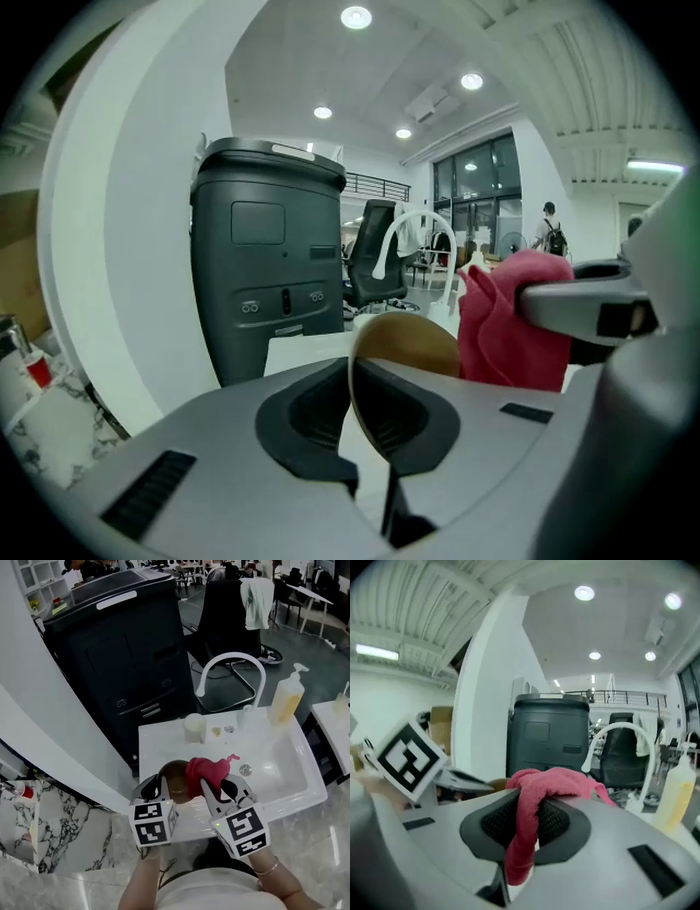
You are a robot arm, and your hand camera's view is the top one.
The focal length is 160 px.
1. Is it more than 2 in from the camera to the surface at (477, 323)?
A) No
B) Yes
B) Yes
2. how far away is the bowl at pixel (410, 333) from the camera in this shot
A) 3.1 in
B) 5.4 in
B) 5.4 in
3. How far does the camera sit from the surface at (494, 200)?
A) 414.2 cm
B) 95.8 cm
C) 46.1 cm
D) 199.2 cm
A) 414.2 cm
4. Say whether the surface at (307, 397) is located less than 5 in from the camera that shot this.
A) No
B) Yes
B) Yes
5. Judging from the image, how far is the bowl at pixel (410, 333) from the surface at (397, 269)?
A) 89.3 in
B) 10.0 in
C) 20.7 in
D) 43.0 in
D) 43.0 in
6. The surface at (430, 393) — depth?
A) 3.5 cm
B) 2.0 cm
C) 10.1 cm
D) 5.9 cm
D) 5.9 cm
